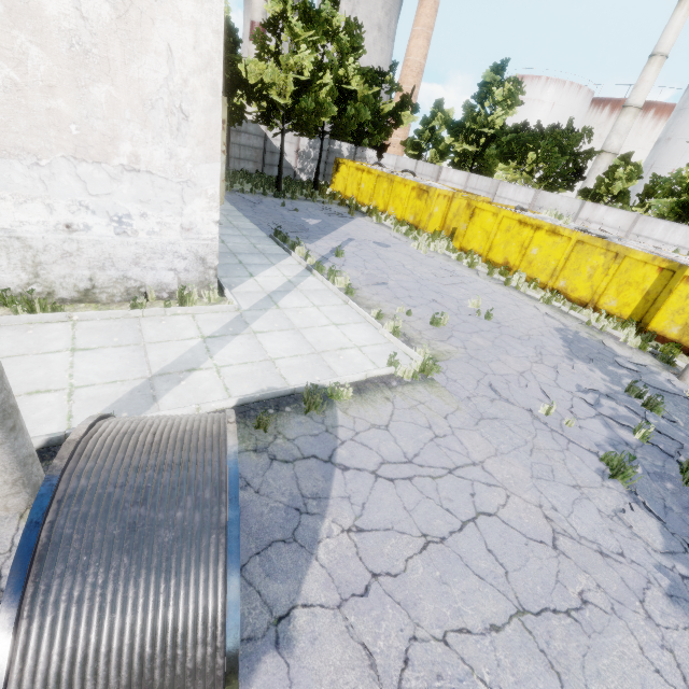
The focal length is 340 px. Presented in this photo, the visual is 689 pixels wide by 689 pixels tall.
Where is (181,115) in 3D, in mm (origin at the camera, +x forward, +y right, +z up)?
(6074, -2876, 4034)

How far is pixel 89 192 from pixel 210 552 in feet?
22.3

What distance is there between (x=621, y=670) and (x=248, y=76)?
77.9 feet

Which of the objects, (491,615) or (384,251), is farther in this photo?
(384,251)

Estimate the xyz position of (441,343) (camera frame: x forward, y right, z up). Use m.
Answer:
(8.60, 2.43, 0.01)

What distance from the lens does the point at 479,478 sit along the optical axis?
5047mm

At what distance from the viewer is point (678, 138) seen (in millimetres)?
37719

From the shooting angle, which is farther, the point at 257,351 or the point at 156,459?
the point at 257,351

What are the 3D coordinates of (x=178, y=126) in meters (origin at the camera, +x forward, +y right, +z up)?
(6.13, -2.96, 3.88)

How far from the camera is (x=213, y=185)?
272 inches

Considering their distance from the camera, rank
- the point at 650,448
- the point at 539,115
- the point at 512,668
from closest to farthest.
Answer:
the point at 512,668, the point at 650,448, the point at 539,115

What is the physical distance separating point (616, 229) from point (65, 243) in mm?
23894

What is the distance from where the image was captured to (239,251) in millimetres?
11398

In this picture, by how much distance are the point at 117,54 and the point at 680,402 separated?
13.6m

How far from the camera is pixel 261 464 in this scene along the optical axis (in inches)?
176

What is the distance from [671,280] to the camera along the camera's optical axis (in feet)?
38.4

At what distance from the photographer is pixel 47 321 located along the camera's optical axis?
6082 mm

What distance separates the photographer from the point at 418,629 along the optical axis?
10.7 ft

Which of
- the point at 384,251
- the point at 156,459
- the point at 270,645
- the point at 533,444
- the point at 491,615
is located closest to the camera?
the point at 156,459

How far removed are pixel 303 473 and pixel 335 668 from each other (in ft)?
6.43

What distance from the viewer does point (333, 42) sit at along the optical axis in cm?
2289

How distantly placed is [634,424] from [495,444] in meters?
3.67
